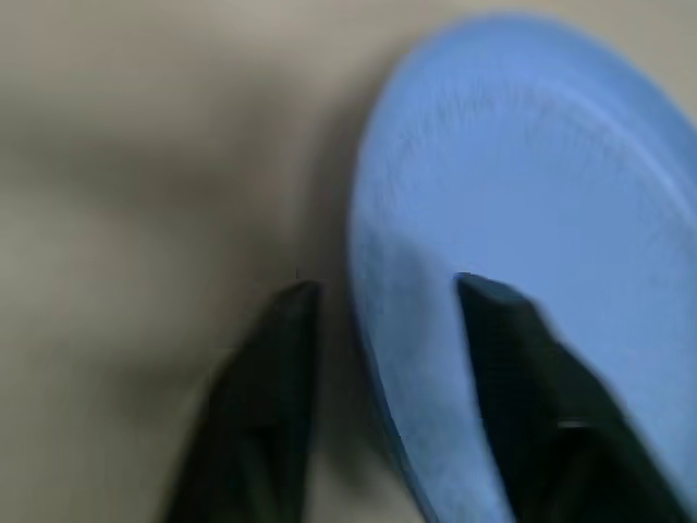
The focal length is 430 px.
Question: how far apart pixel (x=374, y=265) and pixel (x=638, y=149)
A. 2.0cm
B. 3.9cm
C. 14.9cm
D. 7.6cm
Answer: C. 14.9cm

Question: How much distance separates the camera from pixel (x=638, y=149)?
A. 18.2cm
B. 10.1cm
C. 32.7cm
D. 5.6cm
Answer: A. 18.2cm

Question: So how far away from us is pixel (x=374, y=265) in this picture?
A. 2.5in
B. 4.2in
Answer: B. 4.2in

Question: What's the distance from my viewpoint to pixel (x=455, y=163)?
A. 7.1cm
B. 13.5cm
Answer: B. 13.5cm

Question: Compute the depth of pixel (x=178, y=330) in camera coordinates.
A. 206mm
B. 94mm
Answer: B. 94mm

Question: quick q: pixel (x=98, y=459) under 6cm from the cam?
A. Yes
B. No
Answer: B. No

